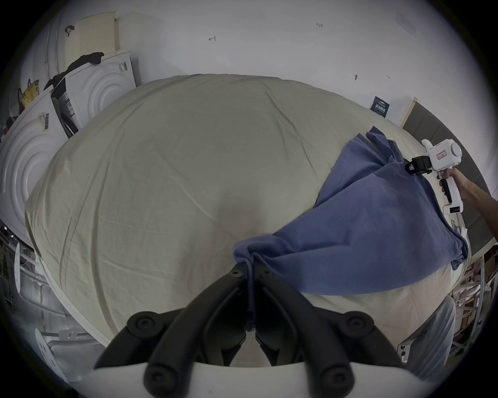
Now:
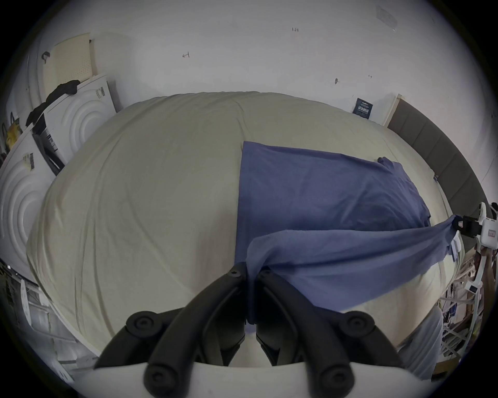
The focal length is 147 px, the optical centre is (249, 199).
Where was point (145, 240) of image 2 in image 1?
[165, 173]
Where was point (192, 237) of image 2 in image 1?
[222, 170]
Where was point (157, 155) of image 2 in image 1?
[184, 110]
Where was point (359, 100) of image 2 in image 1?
[376, 98]
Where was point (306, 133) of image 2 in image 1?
[329, 111]
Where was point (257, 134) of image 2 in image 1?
[285, 104]
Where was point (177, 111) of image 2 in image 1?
[202, 84]
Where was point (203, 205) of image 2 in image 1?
[236, 145]
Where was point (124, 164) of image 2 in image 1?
[148, 118]
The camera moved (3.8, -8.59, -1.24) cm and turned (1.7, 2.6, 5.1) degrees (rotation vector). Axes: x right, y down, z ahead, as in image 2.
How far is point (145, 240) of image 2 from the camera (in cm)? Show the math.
Match in image 1: (165, 173)
Lens distortion: too large to triangulate
Depth ~ 19.2 cm
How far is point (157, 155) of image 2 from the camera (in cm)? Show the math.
Match in image 1: (184, 110)
Lens distortion: too large to triangulate
Depth ~ 31.1 cm
